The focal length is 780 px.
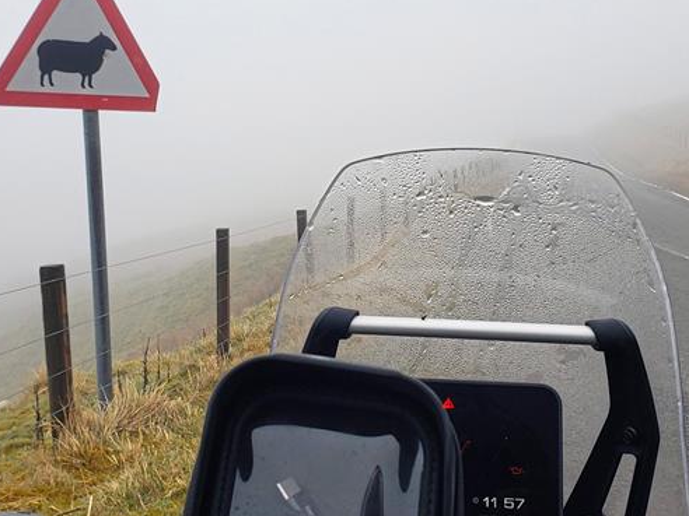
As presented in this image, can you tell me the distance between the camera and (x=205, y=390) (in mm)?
5349

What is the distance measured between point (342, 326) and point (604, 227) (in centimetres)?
64

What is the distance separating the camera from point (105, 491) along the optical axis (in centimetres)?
374

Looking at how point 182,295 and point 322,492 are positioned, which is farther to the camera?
point 182,295

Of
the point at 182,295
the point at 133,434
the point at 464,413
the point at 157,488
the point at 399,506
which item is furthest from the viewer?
the point at 182,295

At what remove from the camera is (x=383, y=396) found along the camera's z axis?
0.83 metres

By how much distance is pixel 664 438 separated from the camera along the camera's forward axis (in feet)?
5.22

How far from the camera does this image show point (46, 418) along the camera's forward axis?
4.92 meters

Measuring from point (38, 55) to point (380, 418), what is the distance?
3840 mm

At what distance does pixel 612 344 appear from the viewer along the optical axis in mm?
1515

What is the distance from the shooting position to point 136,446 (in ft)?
14.1

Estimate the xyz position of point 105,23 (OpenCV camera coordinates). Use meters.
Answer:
(-1.37, -1.35, 4.28)

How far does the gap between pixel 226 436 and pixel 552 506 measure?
72 centimetres

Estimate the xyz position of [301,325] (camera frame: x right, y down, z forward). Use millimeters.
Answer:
(-97, 150, 1741)

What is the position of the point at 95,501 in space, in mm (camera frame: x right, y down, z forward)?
(-1185, 1161, 3661)

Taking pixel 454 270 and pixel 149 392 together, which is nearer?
pixel 454 270

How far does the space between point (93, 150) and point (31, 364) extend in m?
3.03

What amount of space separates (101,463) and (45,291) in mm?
1186

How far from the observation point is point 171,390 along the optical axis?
18.4ft

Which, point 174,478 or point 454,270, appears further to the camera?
point 174,478

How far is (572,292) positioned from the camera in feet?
5.59

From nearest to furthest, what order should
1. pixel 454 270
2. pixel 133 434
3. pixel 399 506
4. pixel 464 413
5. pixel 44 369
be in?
pixel 399 506 → pixel 464 413 → pixel 454 270 → pixel 133 434 → pixel 44 369

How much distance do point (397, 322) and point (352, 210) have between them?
404mm
